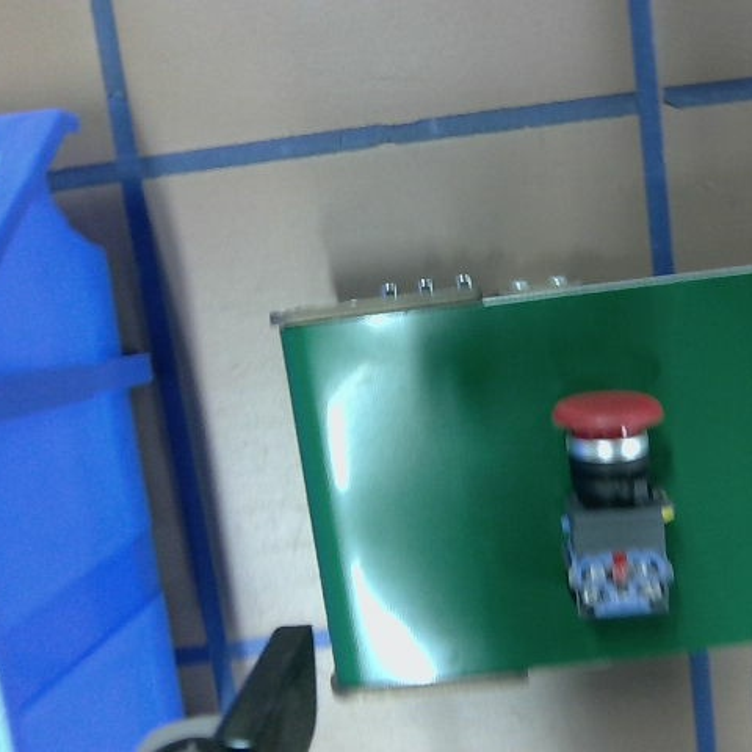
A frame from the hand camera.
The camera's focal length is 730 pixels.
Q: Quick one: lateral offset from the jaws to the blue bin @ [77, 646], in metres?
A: Left 0.174 metres
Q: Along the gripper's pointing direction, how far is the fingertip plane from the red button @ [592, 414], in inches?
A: 4.4 inches
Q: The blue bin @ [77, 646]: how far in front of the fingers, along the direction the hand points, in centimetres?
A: 11.6 centimetres
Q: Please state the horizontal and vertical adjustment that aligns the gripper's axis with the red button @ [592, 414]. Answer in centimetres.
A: Right 2.6 centimetres, up 3.2 centimetres
